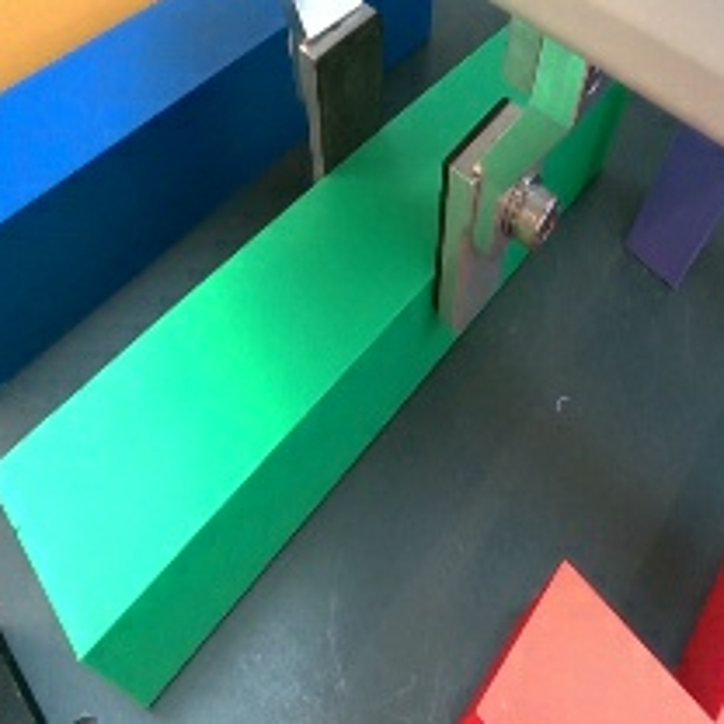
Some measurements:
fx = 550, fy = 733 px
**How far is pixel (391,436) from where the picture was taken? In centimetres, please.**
15.4 cm

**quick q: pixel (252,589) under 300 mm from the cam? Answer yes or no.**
Yes

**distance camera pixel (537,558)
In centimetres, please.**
14.0 cm

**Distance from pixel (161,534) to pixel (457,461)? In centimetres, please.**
7.8 cm

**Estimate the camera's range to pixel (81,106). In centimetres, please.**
15.4 cm

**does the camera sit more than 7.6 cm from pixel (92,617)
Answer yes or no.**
Yes

